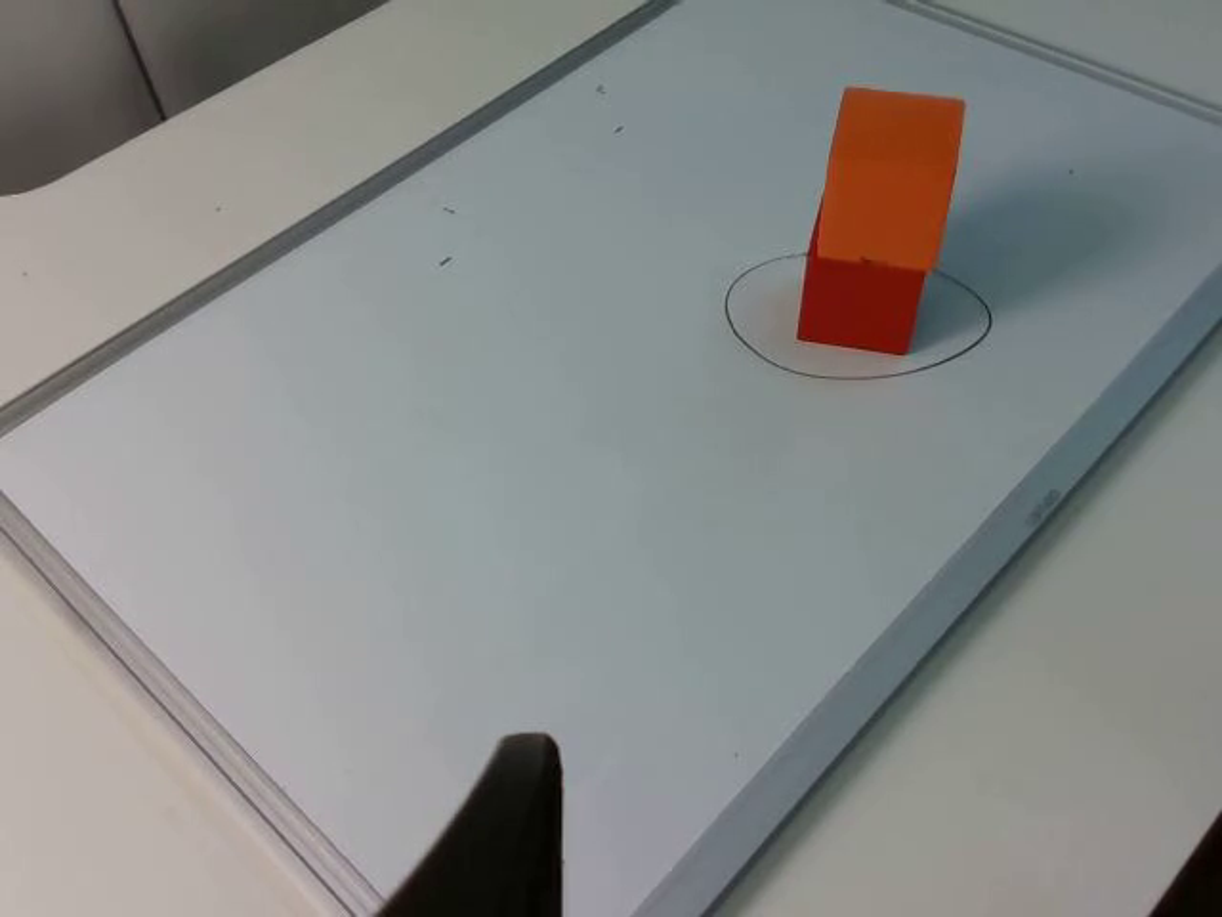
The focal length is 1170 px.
### Longest visible extent of the orange cube at pixel x=896, y=167, in centimetres? Answer in a sentence.
Lengthwise, the orange cube at pixel x=896, y=167 comes in at around 11.1 centimeters.

### check: width of the orange cube at pixel x=896, y=167 < 2 centimeters?
no

### need distance the orange cube at pixel x=896, y=167 to the red cube at pixel x=860, y=306
Report lengths in centimetres. Answer in a sentence.
Measured in 3D, the distance from the orange cube at pixel x=896, y=167 to the red cube at pixel x=860, y=306 is 7.1 centimeters.

